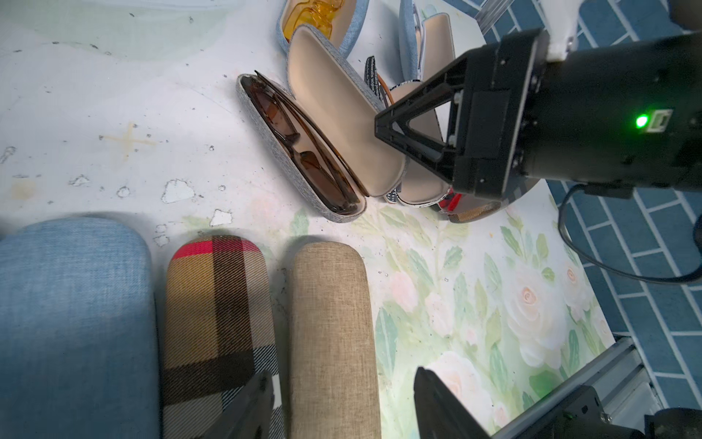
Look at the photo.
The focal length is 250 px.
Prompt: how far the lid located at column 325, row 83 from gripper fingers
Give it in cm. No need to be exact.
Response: It's 21cm.

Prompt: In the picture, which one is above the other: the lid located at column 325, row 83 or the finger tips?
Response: The lid located at column 325, row 83 appears above the finger tips in the picture.

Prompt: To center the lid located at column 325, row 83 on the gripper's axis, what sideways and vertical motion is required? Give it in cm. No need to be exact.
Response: It's 2cm left and 10cm up.

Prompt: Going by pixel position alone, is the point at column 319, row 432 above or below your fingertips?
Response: The point at column 319, row 432 appears below the fingertips in the image.

